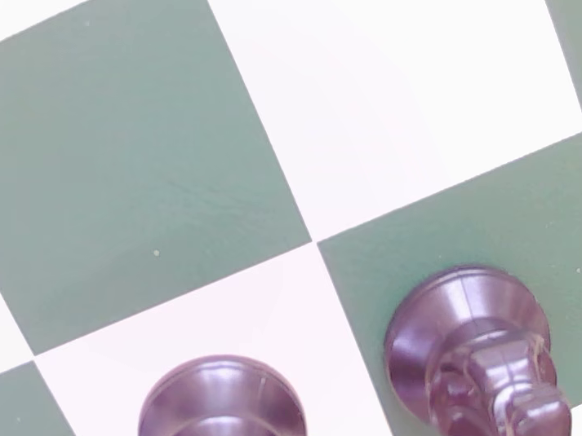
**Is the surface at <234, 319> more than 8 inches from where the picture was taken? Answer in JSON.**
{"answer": false}

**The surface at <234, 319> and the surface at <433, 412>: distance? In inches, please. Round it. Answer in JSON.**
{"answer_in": 1}

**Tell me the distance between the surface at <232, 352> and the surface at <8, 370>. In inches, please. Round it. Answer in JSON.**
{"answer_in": 1}

